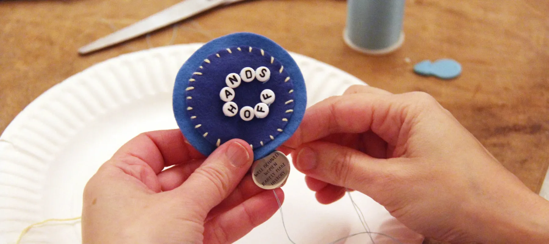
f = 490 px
Q: Order the round blue felt badge and the white spool rim located at 374,50 by distance to the camera: which is closest? Reply in plain English.
A: That would be the round blue felt badge.
Q: Calculate the distance from pixel 317,91 to the round metal charm located at 271,171. Report lengths in cm. Reply in plain English.
A: Around 8.7 centimeters.
Q: What's the depth to the round metal charm, in cm? Reply in plain English.
A: The round metal charm sits about 20.5 centimeters away.
Q: Say the depth of pixel 506,135. Report lengths in cm. Reply in plain English.
A: Roughly 26.8 centimeters.
Q: Estimate the camera's range to pixel 445,208. Report lengths in cm. Reply in plain English.
A: Somewhere near 18.7 centimeters.
Q: distance from camera to pixel 525,10, in cm? Reply in plain English.
A: Looks like 34.5 centimeters.
Q: Find the depth of pixel 317,91. Report lengths in cm. Reply in plain English.
A: Close to 27.9 centimeters.
